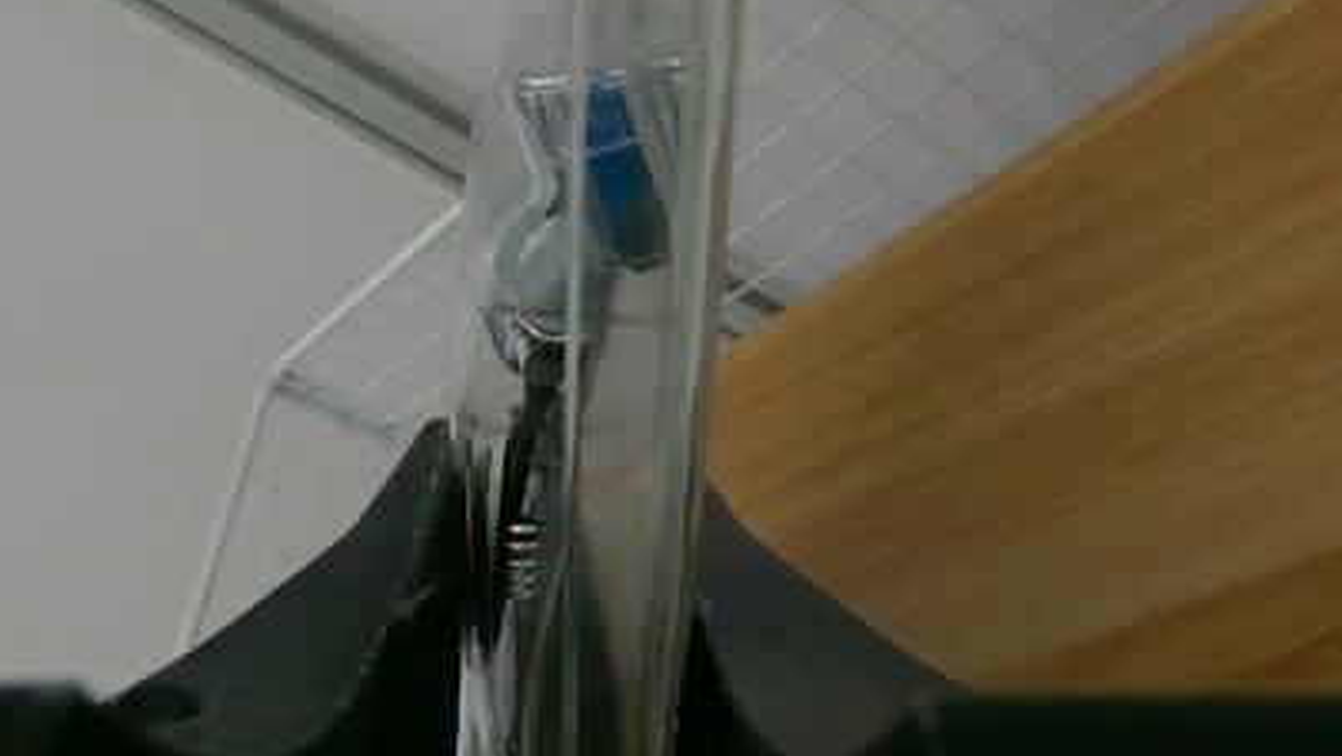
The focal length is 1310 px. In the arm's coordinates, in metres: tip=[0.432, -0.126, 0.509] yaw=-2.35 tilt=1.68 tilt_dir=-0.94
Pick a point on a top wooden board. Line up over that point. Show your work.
Top wooden board: pixel (1240, 348)
Spot straight below the gripper: (1042, 705)
Gap right in the picture ~ 0.048 m
Gap up in the picture ~ 0.031 m
Picture right, in the arm's axes = (cos(yaw), sin(yaw)) = (cos(-2.35), sin(-2.35)) = (-0.703, -0.711)
Picture up, in the arm's axes = (-sin(yaw), cos(yaw)) = (0.711, -0.703)
Move = gap right * picture right + gap up * picture up = 0.048 * (-0.703, -0.711) + 0.031 * (0.711, -0.703) = (-0.012, -0.056) m
Target = tip + move = (0.432, -0.126) + (-0.012, -0.056) = (0.420, -0.182) m
Length of the move = sqrt((-0.012)**2 + (-0.056)**2) = 0.057 m
Lined up already (within 0.02 m)? 0.057 >= 0.02, so no
